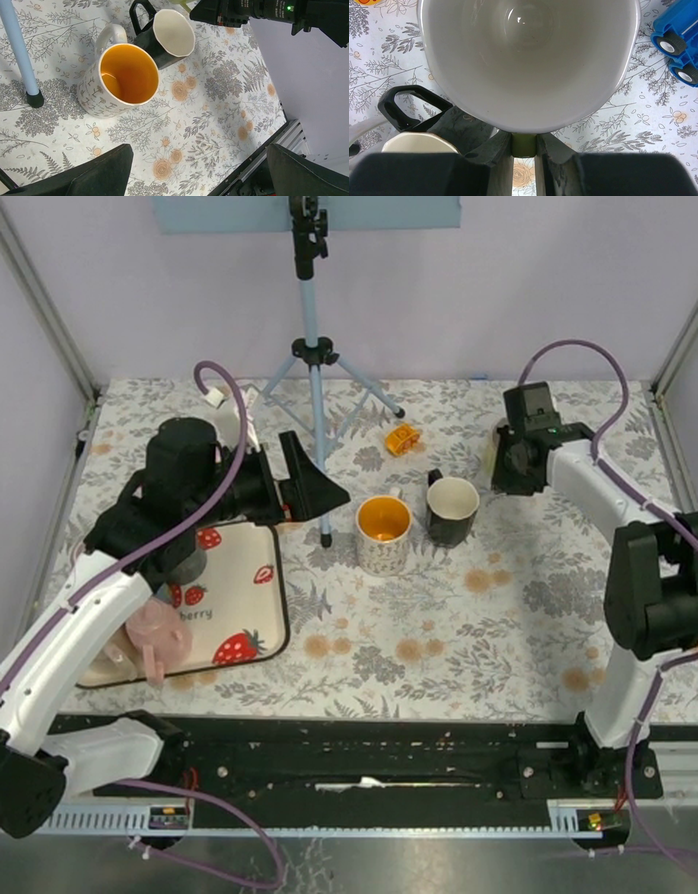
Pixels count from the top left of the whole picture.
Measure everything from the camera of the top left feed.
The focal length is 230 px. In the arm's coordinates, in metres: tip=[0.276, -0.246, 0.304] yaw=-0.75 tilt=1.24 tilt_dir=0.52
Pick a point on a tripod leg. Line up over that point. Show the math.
Tripod leg: at (18, 48)
Going straight down, the gripper lands at: (81, 162)
Gap right in the image ~ -0.104 m
Gap up in the image ~ 0.118 m
Image right, in the arm's axes = (cos(yaw), sin(yaw)) = (cos(-0.75), sin(-0.75)) = (0.732, -0.682)
Image up, in the arm's axes = (-sin(yaw), cos(yaw)) = (0.682, 0.732)
Move = gap right * image right + gap up * image up = -0.104 * (0.732, -0.682) + 0.118 * (0.682, 0.732) = (0.004, 0.157) m
New position = tip + move = (0.276, -0.246) + (0.004, 0.157) = (0.280, -0.089) m
Length of the move = sqrt(0.004**2 + 0.157**2) = 0.157 m
Lined up to begin with (within 0.02 m)? 0.157 >= 0.02, so no
